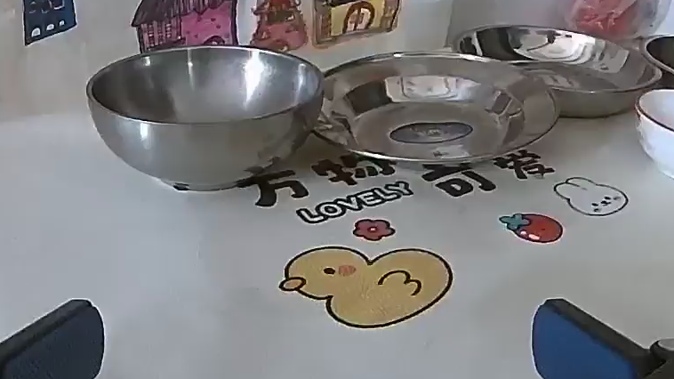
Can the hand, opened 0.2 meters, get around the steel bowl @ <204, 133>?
yes
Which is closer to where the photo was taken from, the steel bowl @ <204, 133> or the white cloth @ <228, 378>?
the white cloth
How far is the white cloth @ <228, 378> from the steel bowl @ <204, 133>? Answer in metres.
0.12 meters
